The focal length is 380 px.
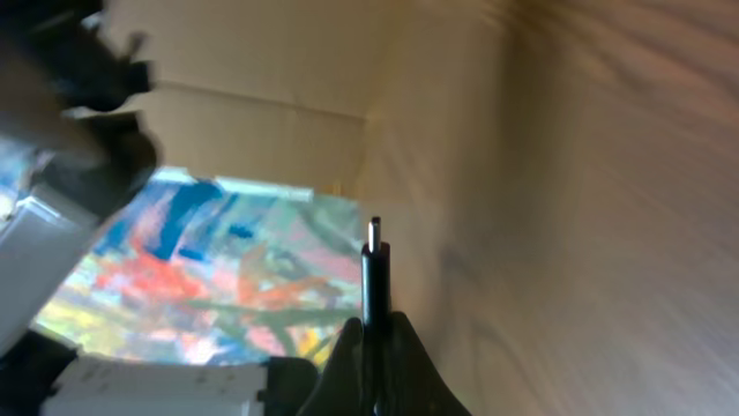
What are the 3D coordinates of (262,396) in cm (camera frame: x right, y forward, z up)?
(-10.7, 38.7, -19.8)

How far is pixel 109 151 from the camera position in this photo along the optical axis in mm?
287

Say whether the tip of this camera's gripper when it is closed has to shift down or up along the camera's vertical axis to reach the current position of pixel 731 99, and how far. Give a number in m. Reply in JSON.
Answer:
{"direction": "up", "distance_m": 0.079}

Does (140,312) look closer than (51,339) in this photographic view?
No

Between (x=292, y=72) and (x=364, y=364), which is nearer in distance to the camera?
(x=364, y=364)

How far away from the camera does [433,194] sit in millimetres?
448

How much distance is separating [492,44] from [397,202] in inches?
11.06

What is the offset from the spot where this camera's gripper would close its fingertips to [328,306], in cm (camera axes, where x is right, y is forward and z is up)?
(-11.7, 107.8, -28.0)

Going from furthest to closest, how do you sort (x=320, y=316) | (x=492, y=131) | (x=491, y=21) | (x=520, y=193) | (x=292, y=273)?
1. (x=320, y=316)
2. (x=292, y=273)
3. (x=491, y=21)
4. (x=492, y=131)
5. (x=520, y=193)

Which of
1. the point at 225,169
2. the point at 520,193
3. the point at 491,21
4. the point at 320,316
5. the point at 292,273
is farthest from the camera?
the point at 320,316

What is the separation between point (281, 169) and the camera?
0.876 metres

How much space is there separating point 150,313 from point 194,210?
0.408 m

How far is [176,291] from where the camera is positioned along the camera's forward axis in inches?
42.27

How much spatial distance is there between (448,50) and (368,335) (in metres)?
0.445

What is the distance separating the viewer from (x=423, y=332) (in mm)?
431

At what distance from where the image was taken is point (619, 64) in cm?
21.0

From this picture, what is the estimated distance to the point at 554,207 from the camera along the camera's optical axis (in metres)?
0.247

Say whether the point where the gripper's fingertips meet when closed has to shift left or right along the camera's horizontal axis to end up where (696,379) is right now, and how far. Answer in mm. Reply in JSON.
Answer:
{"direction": "right", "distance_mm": 137}

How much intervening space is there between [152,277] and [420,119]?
906mm

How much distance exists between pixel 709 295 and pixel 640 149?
7.6 centimetres

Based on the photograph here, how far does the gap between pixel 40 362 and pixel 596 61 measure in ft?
1.747

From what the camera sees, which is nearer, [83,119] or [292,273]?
[83,119]

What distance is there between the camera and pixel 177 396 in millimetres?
369

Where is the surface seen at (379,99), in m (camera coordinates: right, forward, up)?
(0.028, 0.783, 0.221)

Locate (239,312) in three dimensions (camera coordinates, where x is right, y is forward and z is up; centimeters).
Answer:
(-38.7, 114.6, -32.7)

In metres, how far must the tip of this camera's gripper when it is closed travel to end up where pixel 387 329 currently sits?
0.011

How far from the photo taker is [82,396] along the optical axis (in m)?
0.348
